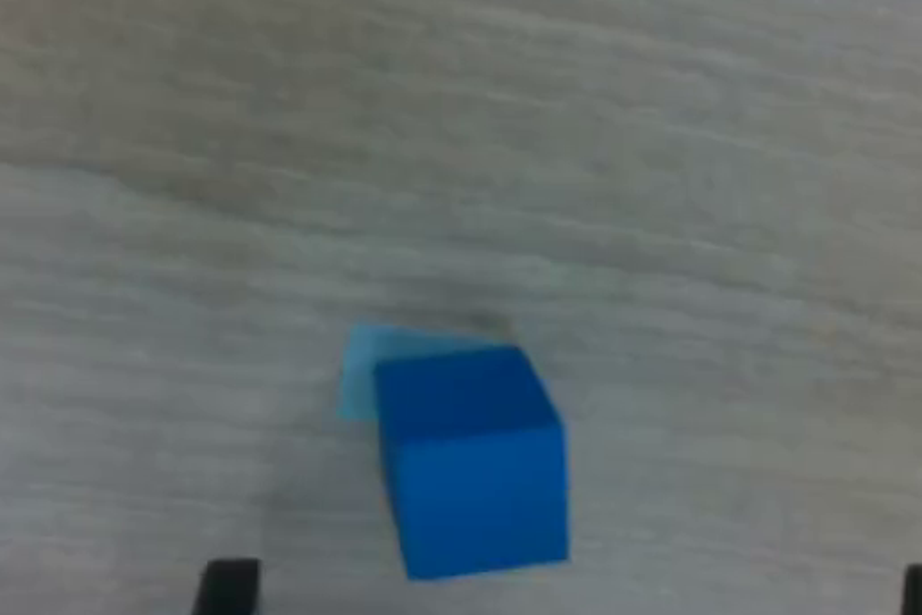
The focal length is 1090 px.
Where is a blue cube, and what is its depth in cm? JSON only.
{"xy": [470, 463], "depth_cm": 16.2}
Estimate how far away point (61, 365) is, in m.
0.179
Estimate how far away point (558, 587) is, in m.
0.206
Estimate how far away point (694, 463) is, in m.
0.199
